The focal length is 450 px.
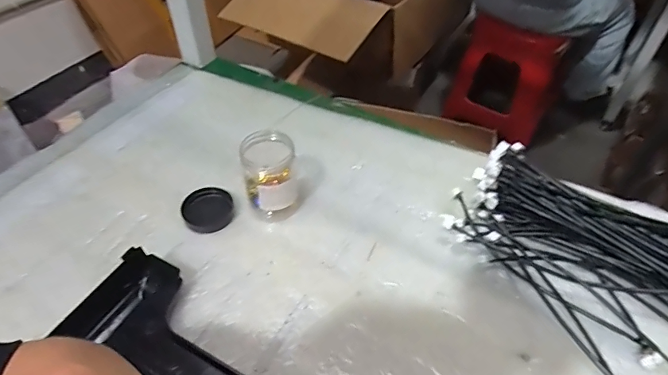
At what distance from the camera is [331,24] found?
130.5 centimetres

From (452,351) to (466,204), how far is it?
0.17m

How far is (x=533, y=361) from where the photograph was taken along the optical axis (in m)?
0.41

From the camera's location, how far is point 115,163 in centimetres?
57.5

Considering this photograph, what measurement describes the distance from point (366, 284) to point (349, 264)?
1.22 inches

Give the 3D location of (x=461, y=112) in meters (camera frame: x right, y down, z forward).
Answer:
(0.493, -0.289, 1.722)

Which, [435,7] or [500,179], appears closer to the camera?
[500,179]

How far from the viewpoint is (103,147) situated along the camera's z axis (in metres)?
0.58

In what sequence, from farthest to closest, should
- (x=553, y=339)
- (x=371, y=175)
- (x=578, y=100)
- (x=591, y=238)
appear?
(x=578, y=100) > (x=371, y=175) > (x=591, y=238) > (x=553, y=339)

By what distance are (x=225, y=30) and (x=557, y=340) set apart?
2186mm

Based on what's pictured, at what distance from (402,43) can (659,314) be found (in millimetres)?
1256

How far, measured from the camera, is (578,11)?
1371 mm

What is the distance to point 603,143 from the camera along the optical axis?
180.9cm

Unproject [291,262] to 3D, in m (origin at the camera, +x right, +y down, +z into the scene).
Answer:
(-0.045, 0.080, 0.474)

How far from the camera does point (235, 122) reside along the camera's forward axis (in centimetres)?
62.2

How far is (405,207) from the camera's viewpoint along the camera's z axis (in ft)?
1.72

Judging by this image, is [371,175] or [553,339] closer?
[553,339]

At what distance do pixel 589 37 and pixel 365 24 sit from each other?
37.08 inches

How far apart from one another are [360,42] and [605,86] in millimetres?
1166

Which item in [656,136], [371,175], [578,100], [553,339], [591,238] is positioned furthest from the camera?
[578,100]

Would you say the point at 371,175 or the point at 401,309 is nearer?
the point at 401,309

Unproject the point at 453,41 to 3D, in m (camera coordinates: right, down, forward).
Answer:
(0.566, -0.690, 2.109)

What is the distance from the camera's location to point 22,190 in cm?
53.5
